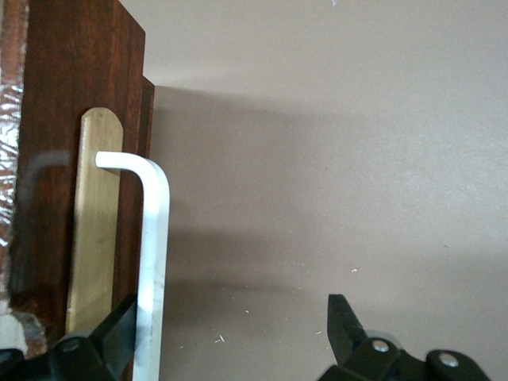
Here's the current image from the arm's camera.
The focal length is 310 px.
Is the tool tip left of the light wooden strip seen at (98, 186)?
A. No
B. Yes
A
